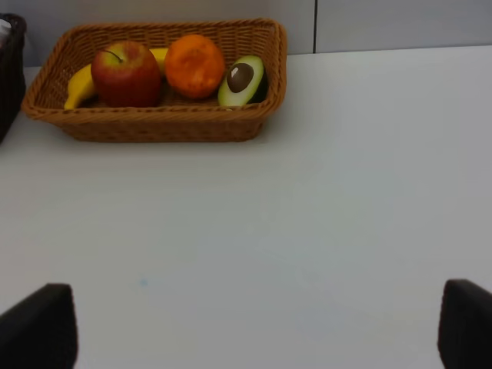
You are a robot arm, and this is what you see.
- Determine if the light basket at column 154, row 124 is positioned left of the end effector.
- Yep
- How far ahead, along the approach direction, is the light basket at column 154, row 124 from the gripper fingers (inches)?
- 15.8 in
